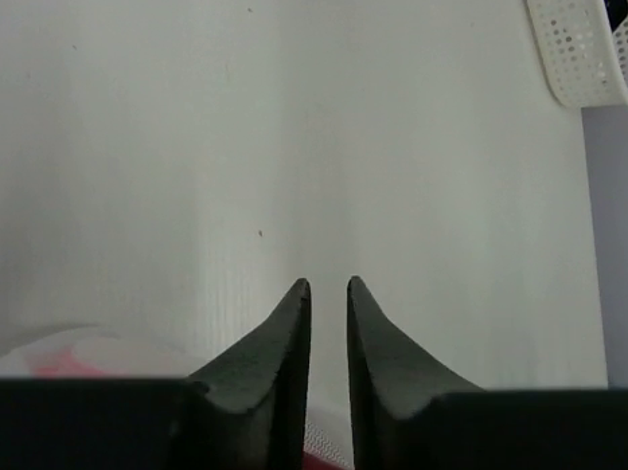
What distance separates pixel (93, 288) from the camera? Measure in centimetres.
24.3

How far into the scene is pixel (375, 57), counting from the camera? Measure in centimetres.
39.9

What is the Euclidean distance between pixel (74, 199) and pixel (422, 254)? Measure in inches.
10.5

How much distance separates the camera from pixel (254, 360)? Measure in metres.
0.090

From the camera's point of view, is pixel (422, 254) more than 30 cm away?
yes

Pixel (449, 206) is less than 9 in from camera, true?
no

